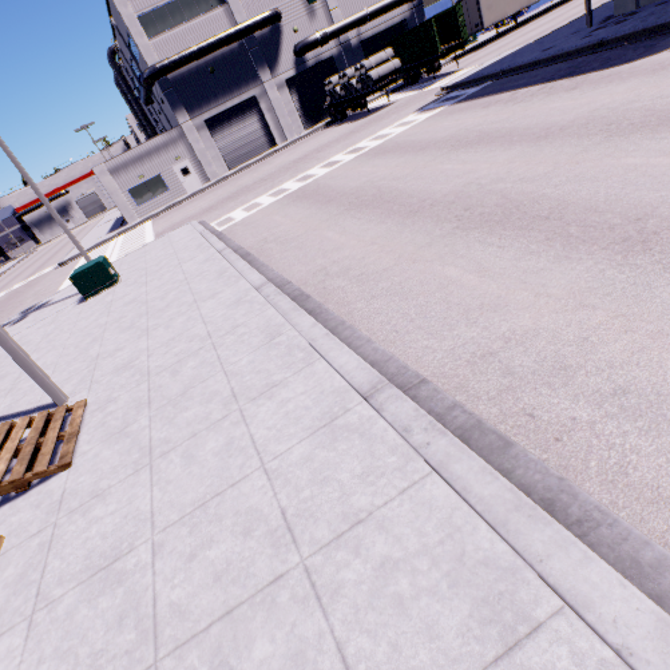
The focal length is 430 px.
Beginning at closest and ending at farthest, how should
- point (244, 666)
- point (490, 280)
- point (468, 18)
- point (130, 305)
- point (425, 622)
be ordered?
point (425, 622) < point (244, 666) < point (490, 280) < point (130, 305) < point (468, 18)

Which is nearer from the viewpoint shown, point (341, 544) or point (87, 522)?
point (341, 544)

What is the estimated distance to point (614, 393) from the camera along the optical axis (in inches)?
147

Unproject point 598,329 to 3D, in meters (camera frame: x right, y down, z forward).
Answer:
(2.66, -0.05, 4.43)

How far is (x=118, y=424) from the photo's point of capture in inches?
249

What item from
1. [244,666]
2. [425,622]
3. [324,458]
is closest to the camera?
[425,622]

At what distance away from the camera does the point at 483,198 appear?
8.71 metres

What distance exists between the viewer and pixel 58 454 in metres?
6.33

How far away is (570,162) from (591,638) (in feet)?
27.9

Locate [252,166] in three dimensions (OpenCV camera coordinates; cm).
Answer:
(-709, -1420, 3645)

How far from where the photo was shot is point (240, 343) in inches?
276

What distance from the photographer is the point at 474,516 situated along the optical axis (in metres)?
3.00

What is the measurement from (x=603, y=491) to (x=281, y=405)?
10.6 feet

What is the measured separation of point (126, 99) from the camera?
6282cm

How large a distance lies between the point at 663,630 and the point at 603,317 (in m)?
3.15

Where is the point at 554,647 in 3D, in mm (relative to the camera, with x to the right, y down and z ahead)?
(1145, 1643, 2233)

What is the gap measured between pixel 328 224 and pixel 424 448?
917 cm

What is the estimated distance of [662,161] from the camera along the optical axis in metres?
6.94

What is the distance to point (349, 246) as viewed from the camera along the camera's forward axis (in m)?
9.58

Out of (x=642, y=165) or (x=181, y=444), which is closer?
(x=181, y=444)

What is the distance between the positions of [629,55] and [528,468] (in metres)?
15.9

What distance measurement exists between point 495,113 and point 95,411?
48.9ft

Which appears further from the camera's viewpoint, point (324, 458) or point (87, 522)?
point (87, 522)
